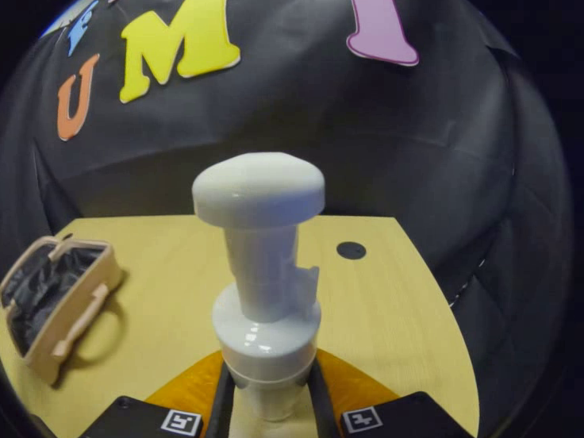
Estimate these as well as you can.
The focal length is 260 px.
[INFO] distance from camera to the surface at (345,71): 48.5 cm
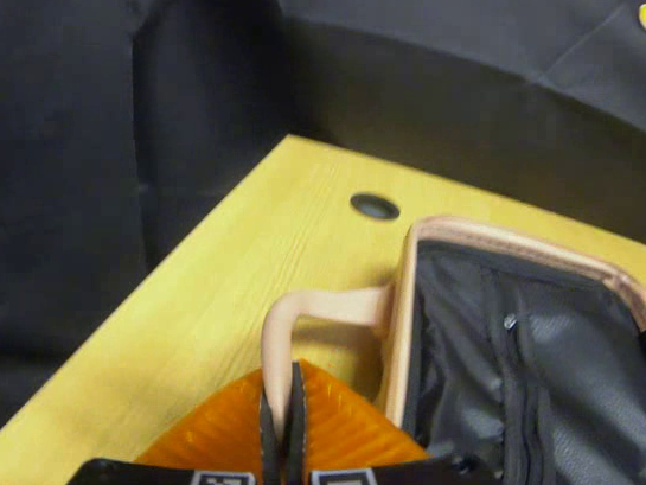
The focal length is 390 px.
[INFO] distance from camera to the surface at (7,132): 27.4 cm
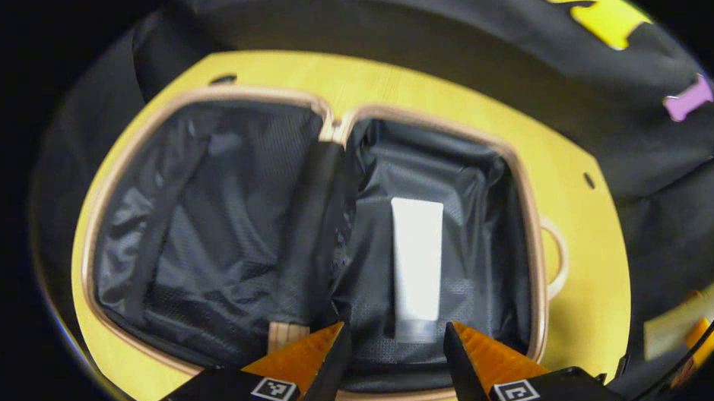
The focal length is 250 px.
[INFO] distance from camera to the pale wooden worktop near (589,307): 23.4 cm
